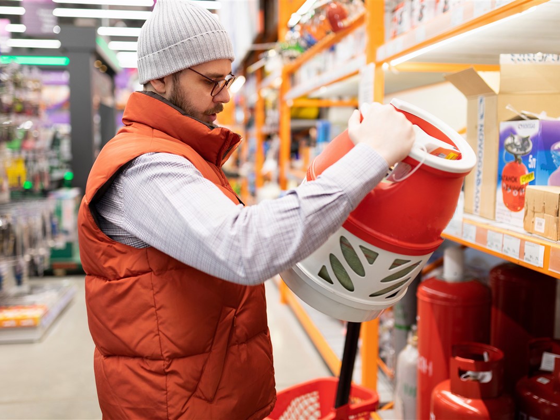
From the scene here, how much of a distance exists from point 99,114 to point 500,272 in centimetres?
838

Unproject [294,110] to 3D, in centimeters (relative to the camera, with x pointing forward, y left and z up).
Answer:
(513, -15, 99)

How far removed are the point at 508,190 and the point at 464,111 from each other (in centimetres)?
140

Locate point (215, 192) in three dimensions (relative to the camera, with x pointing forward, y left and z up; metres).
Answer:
(1.01, 0.13, 0.03)

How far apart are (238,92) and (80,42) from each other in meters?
3.38

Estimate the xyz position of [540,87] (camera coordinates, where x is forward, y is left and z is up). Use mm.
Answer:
(1612, -825, 386)

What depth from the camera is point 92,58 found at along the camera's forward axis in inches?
252

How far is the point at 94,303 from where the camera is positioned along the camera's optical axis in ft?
4.05

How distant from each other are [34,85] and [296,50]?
246 cm

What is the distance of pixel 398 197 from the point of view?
3.52 ft

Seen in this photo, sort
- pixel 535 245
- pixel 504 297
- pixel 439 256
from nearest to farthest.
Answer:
pixel 535 245 < pixel 504 297 < pixel 439 256

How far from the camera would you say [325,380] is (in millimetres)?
2272

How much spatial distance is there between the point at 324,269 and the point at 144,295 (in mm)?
414

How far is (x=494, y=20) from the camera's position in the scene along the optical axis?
1.36 meters

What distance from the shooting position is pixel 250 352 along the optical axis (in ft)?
4.24

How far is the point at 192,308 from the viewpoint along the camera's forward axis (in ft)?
3.83

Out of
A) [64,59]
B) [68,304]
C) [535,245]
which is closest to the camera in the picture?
[535,245]

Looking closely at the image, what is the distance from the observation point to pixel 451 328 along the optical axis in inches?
79.2

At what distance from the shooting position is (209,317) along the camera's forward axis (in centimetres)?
119

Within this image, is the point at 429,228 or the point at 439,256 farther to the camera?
the point at 439,256

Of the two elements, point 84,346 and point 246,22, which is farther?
point 246,22

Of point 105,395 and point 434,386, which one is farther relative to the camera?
point 434,386

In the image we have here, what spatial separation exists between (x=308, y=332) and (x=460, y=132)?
2.13m
